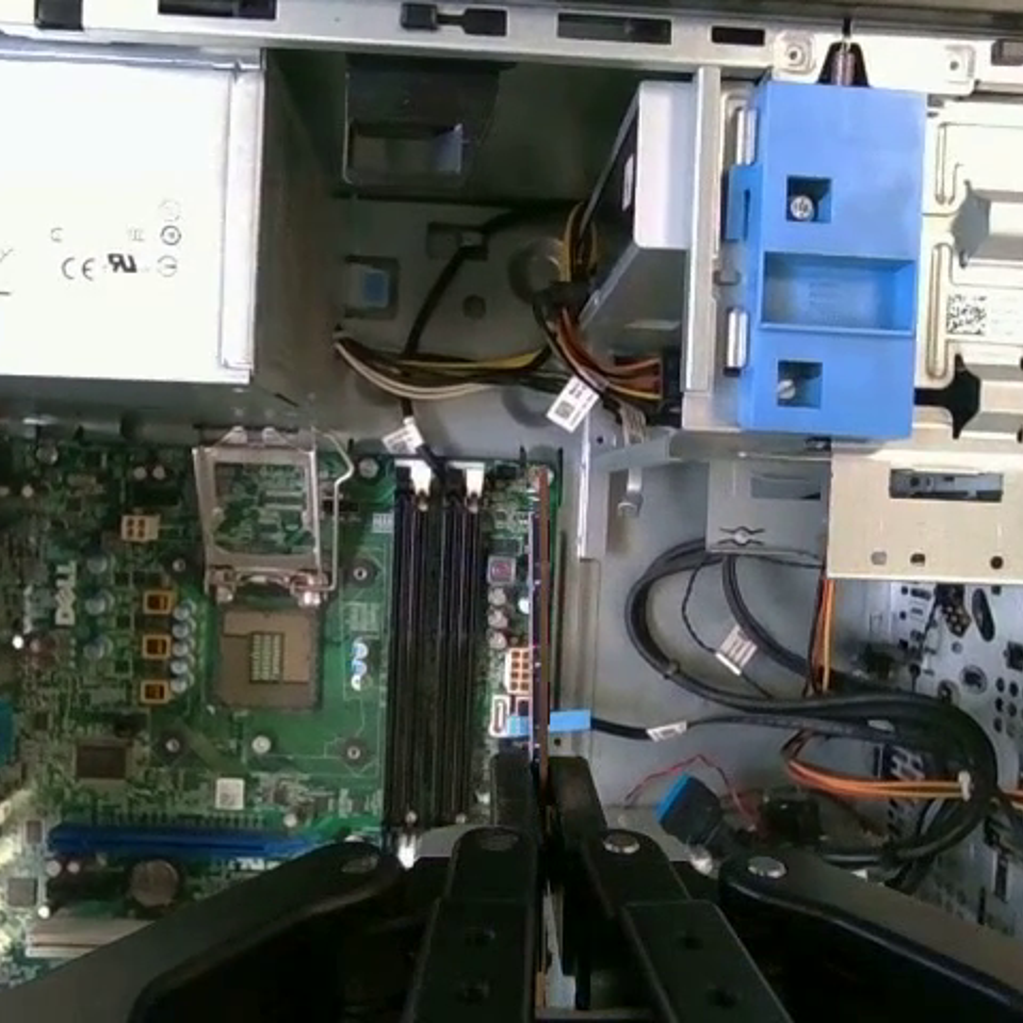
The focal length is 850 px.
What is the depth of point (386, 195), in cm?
34.9
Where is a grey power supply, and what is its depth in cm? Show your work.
Pixel: (13, 212)
Edge pixels: (20, 374), (32, 61)
Size in pixels = sqrt((32 - 20)^2 + (374 - 61)^2) = 313 px
Physical size: about 7.5 cm
Depth = focal length * physical size / size in pixels = 850 * 7.5 / 313 = 20.4 cm
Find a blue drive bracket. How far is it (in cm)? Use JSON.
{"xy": [830, 258], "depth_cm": 19.7}
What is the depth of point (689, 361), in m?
0.200
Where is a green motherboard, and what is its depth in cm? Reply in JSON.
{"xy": [120, 640], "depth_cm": 34.5}
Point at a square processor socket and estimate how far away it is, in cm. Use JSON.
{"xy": [265, 640], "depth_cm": 34.6}
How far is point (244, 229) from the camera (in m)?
0.203
